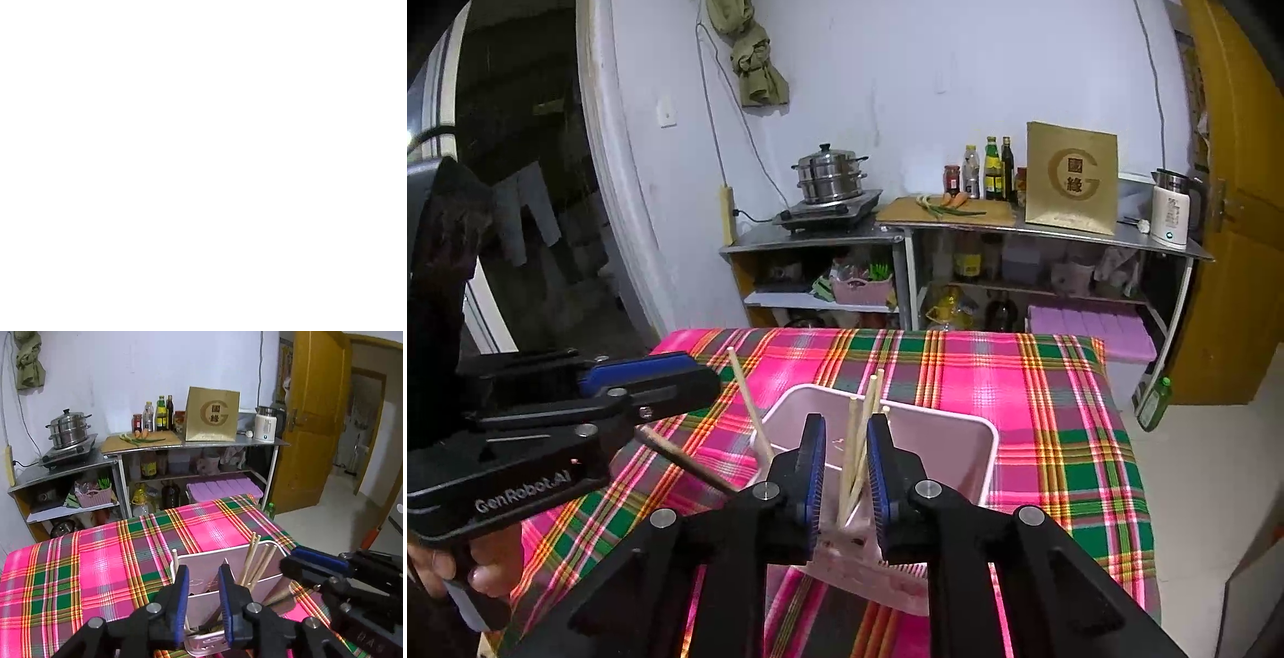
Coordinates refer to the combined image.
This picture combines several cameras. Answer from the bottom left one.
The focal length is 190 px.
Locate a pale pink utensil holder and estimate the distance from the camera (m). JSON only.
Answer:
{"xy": [205, 598], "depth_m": 0.202}

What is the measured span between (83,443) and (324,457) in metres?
1.97

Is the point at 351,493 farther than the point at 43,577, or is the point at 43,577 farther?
the point at 351,493

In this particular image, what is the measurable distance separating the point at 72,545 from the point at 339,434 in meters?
2.19

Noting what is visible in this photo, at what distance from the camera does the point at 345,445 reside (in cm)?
283.8

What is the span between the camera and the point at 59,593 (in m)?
0.28

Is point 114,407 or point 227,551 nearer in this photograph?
point 227,551

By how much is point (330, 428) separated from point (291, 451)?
58.1 centimetres

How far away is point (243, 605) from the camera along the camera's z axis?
0.08 metres

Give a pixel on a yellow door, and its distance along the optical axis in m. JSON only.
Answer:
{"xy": [309, 408], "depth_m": 1.242}

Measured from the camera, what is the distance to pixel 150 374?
1.15 m

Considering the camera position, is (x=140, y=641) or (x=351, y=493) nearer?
(x=140, y=641)

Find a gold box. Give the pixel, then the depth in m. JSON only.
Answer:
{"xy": [212, 414], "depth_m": 1.000}

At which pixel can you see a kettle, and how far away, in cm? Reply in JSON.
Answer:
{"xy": [267, 427], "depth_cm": 113.6}

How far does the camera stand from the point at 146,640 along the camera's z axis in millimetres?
54

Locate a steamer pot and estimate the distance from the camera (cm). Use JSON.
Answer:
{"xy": [68, 429], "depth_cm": 86.5}

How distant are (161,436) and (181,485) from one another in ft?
1.68

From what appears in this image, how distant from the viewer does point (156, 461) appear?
1.36 m

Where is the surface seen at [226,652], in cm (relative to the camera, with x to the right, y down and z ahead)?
(4.0, 24.0, 22.3)

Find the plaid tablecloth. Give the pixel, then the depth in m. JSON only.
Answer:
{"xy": [95, 572], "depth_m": 0.339}

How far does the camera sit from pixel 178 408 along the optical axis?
1340mm

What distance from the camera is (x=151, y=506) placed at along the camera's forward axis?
4.720 feet

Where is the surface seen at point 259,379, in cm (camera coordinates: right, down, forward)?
(47.9, -99.1, 139.2)
